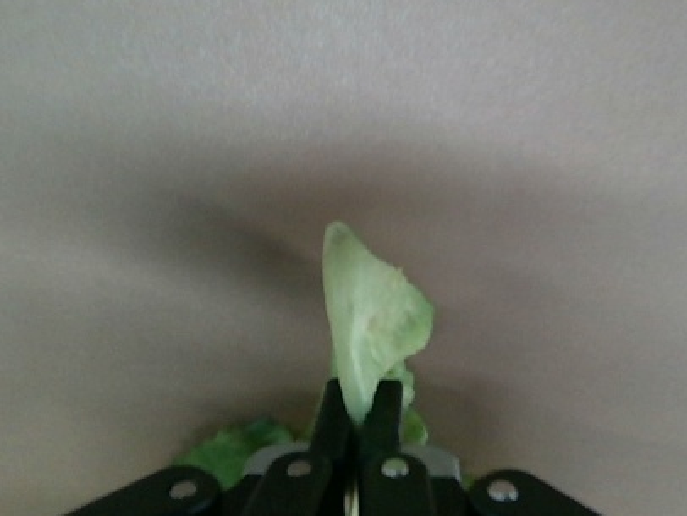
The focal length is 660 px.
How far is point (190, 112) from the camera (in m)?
0.17
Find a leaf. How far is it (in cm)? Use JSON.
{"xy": [374, 308], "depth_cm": 15.1}
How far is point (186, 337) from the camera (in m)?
0.17
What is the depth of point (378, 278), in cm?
15.4
